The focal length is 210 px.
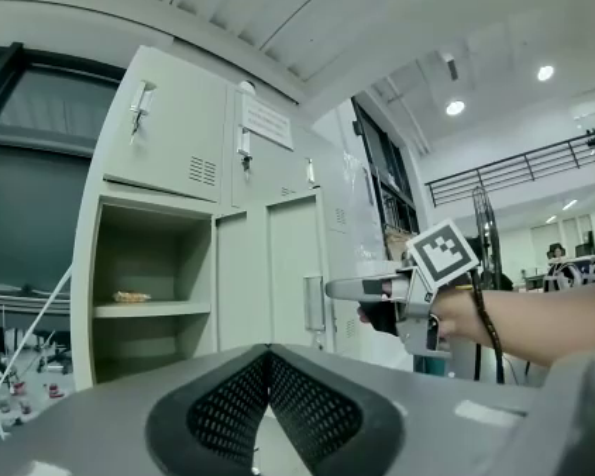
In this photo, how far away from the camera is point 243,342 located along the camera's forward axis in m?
0.384

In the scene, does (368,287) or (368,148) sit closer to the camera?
(368,287)

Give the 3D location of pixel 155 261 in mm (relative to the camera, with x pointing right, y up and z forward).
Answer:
(-529, -85, 691)

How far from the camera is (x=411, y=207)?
4.949 m

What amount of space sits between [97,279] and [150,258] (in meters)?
0.202

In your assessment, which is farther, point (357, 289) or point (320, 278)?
point (320, 278)

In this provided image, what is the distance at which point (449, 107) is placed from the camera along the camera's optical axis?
457.7 cm

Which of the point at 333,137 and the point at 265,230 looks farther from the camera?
the point at 333,137

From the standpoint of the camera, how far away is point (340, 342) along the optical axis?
0.702m

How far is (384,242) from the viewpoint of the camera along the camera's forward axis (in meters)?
2.355

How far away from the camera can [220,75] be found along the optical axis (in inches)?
45.79

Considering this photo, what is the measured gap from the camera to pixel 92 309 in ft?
0.869

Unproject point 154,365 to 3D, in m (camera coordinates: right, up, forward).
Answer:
(-0.451, -0.412, 0.525)

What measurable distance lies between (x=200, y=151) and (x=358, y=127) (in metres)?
2.615

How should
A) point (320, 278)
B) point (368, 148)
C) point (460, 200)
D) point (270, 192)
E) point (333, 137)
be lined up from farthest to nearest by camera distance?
point (460, 200) → point (368, 148) → point (333, 137) → point (270, 192) → point (320, 278)

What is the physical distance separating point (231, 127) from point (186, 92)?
0.516 feet

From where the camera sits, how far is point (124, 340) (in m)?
0.549

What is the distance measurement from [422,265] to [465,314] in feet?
0.298

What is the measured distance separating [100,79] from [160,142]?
4.518 ft

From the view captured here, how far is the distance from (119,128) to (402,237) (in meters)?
2.716

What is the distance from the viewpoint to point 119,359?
0.505m

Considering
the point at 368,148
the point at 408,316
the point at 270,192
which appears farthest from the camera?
the point at 368,148

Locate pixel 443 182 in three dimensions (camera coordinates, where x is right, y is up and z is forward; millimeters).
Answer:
(4057, 1550, 5331)
